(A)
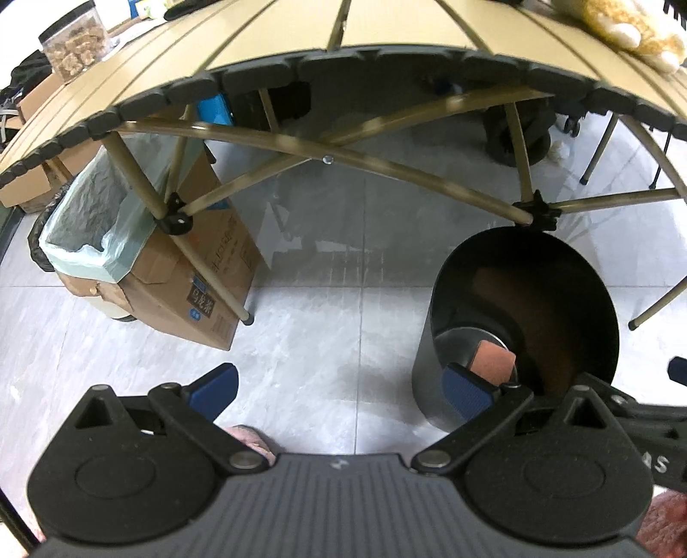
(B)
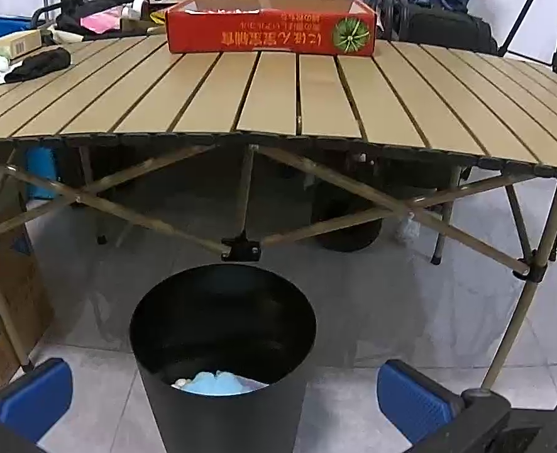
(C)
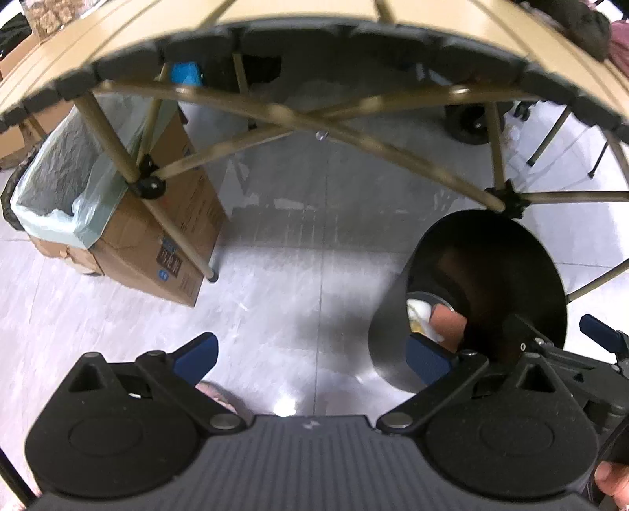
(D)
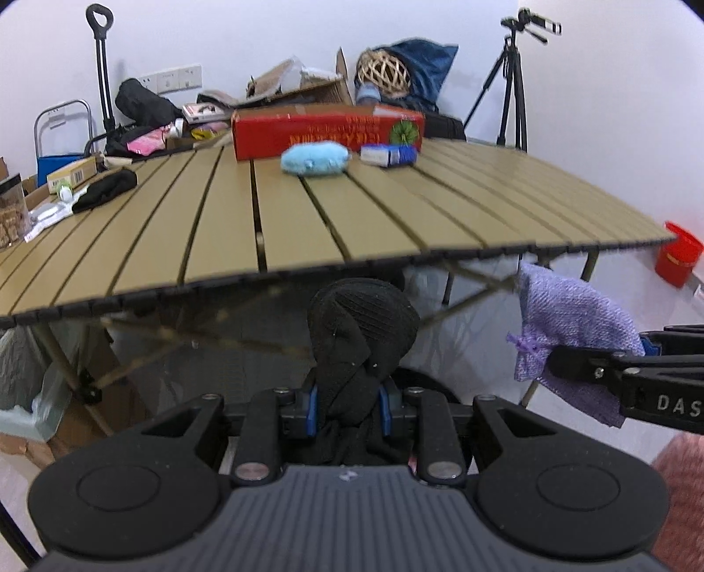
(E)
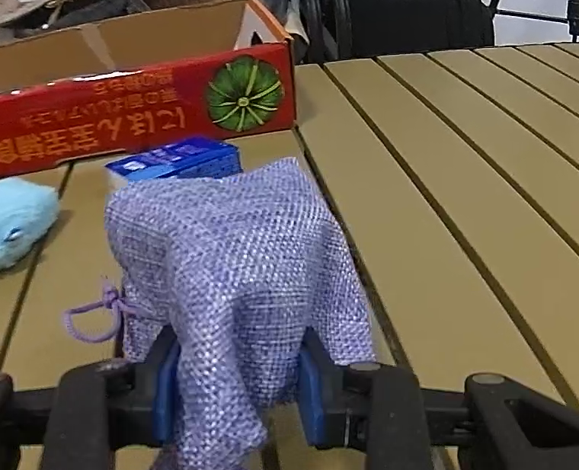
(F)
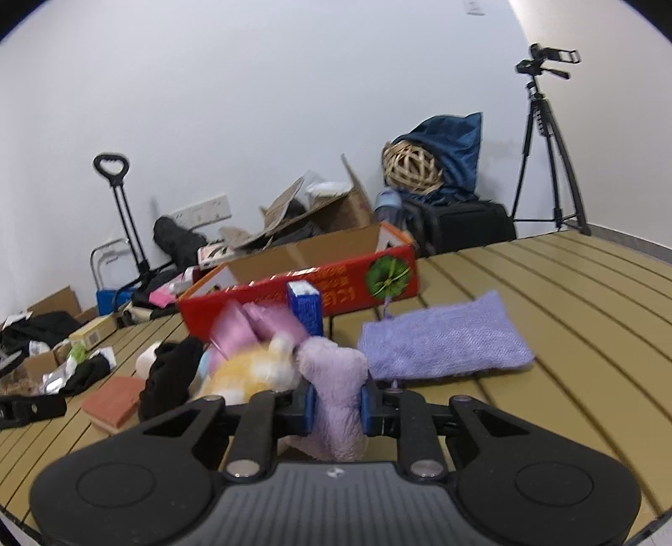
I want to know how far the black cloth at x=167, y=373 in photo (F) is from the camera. Around 20.1cm
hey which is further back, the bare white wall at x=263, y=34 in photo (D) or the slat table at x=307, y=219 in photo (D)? The bare white wall
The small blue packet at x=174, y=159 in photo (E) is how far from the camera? Around 34.7cm
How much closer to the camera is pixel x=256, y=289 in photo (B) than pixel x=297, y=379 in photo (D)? 14.3cm
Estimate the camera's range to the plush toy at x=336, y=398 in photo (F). Around 11.3cm
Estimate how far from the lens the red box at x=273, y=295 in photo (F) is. Around 39.5cm
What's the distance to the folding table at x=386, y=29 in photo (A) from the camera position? Around 10.4cm
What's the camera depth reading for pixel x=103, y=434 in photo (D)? Around 37.7cm
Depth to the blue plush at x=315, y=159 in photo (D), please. Around 37.7cm
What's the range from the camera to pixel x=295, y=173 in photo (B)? Around 144.1cm
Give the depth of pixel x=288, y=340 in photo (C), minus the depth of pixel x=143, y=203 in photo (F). -55.7cm
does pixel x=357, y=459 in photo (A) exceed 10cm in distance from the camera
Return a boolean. False
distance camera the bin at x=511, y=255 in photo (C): Around 32.2cm
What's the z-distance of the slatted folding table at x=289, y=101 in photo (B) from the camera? Around 49.4cm
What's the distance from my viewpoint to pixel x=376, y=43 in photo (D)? Around 102.0cm
